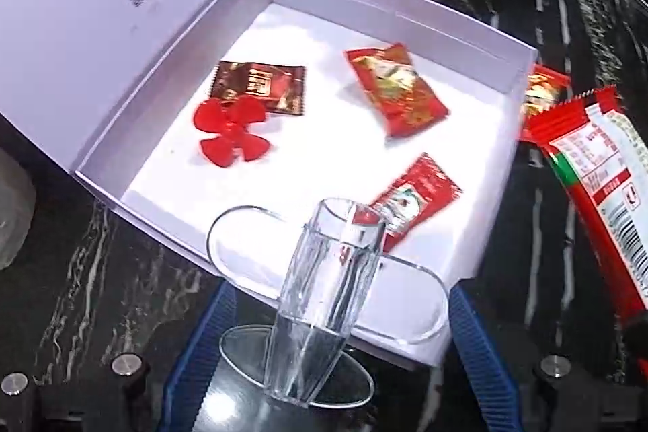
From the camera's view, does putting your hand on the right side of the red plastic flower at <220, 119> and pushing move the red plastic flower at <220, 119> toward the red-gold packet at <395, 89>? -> no
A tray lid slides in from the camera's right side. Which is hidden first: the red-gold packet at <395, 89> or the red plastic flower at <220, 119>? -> the red-gold packet
